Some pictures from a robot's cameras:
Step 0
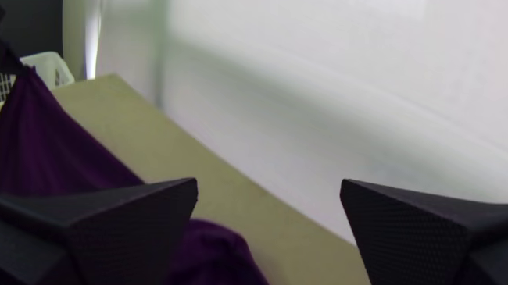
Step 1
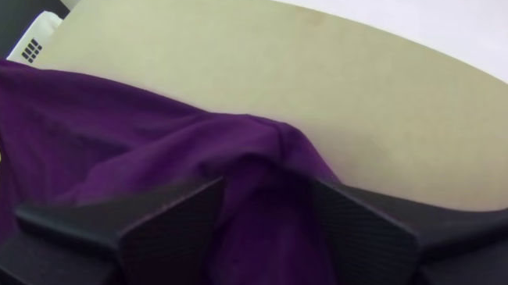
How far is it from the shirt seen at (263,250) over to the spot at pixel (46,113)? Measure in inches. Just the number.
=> 10.5
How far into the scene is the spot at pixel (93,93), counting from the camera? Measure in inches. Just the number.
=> 8.9
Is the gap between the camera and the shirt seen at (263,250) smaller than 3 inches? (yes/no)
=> No.
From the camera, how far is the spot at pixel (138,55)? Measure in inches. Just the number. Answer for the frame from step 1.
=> 11.9
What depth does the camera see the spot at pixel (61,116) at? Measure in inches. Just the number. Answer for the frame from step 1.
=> 9.1
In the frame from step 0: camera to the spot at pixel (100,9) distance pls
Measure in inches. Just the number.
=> 33.2
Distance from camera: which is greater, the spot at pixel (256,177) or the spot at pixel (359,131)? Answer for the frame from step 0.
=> spot at pixel (256,177)
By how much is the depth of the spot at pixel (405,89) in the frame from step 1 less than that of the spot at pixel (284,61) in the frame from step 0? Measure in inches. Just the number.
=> 11.1
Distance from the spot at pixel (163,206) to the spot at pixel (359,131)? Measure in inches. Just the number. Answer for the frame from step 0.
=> 15.3
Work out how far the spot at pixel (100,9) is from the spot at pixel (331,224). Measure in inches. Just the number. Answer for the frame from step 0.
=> 42.5
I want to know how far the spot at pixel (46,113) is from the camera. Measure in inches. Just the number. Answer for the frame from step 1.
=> 9.2
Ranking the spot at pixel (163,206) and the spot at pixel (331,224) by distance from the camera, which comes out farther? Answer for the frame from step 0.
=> spot at pixel (331,224)
